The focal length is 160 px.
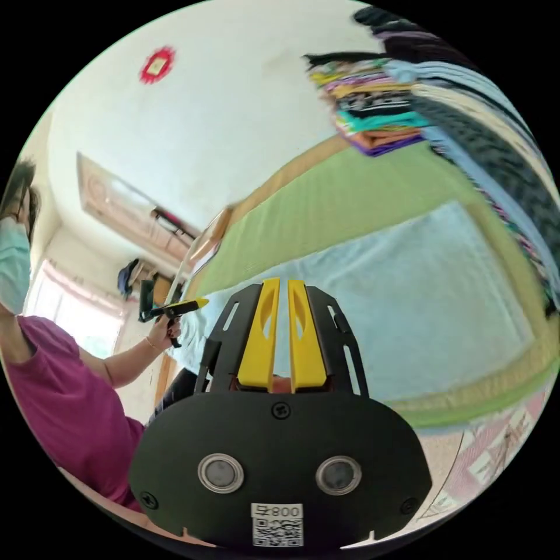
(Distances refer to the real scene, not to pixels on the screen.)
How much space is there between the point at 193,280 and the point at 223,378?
3.820 ft

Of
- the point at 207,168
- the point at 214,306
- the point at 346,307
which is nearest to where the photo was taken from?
the point at 346,307

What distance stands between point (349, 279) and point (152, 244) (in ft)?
8.501

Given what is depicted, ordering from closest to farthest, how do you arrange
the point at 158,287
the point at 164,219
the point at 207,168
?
the point at 207,168 < the point at 164,219 < the point at 158,287

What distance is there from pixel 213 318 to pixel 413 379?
55.4cm

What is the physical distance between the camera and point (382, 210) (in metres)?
0.274

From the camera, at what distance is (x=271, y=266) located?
0.453 m

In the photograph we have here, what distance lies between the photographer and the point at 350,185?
1.232ft

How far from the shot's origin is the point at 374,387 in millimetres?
164

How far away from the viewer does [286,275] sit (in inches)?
14.51

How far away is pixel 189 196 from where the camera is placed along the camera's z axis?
105.4 cm

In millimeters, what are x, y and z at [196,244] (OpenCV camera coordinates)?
(-731, -347, 1254)

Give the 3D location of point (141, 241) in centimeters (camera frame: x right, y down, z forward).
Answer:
(-200.9, -61.6, 177.1)

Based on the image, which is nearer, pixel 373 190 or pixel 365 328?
pixel 365 328

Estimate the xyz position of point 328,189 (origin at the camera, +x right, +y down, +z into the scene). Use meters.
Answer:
(0.139, -0.289, 0.438)

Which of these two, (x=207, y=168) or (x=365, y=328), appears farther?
(x=207, y=168)

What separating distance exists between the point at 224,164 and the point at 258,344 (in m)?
1.138

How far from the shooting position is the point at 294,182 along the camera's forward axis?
0.620 metres

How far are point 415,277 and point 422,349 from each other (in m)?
0.098

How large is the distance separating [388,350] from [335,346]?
16.1 cm

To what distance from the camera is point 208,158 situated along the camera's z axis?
2.573 ft

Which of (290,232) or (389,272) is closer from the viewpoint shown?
(389,272)

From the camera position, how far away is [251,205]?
0.881 metres
